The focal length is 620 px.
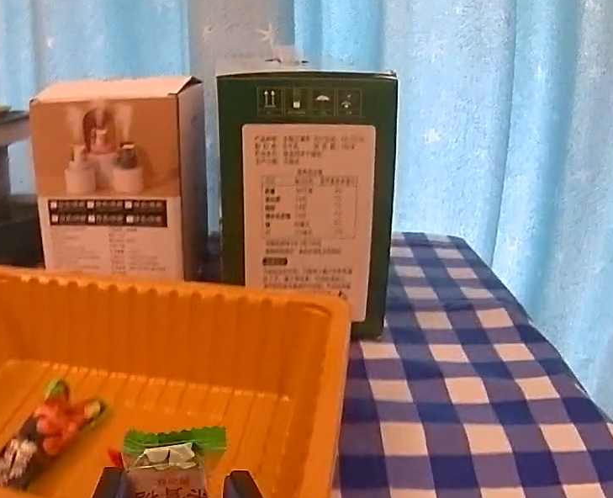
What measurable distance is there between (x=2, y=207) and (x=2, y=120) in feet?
0.301

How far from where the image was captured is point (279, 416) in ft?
1.266

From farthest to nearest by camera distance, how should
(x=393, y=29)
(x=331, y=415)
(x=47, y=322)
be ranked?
(x=393, y=29)
(x=47, y=322)
(x=331, y=415)

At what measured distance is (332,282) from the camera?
471 mm

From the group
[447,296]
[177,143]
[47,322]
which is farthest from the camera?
[447,296]

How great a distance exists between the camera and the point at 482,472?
1.148ft

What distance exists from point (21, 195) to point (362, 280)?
0.363m

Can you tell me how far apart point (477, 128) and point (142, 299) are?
46.4 cm

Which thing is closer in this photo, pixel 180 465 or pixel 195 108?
pixel 180 465

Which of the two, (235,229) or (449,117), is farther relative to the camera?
(449,117)

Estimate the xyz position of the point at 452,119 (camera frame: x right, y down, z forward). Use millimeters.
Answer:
(172, -150, 707)

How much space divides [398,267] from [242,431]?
312mm

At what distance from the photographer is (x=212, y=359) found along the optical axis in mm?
406

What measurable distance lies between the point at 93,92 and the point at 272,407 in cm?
30.6

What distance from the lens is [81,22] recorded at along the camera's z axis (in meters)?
0.770

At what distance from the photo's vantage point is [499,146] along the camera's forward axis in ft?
2.320

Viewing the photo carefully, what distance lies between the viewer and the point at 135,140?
1.648 ft

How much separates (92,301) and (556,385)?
1.110ft

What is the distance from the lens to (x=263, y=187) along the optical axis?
44.1 centimetres

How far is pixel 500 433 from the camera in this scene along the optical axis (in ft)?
1.252

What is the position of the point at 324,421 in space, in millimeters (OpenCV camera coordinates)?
(10, 81, 291)

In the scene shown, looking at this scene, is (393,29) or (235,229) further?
(393,29)

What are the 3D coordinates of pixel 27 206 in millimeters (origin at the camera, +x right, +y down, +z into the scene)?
(-278, -48, 591)
